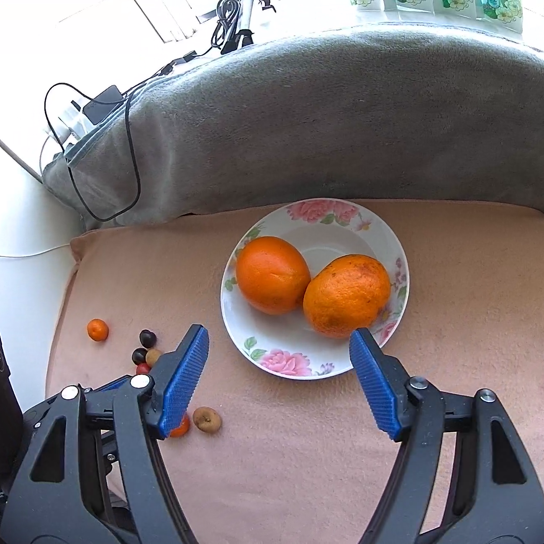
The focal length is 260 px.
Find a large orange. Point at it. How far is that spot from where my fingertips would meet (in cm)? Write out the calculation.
Where the fingertips would meet: at (279, 334), depth ~ 12.9 cm
Large orange: at (343, 299), depth ~ 16.9 cm
Forward = object depth - fingertip depth = 16.9 - 12.9 = 4.0 cm
Right of the fingertips ~ 4.4 cm
Down from the fingertips ~ -1.3 cm
Distance = sqrt(forward**2 + right**2 + down**2) = sqrt(4.0**2 + 4.4**2 + (-1.3)**2) = 6.1 cm
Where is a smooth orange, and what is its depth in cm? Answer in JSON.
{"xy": [97, 327], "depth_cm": 32.5}
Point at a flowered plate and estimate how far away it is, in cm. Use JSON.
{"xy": [325, 229], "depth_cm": 26.4}
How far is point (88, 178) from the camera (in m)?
0.274
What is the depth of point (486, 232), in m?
0.202
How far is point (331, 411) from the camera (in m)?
0.196
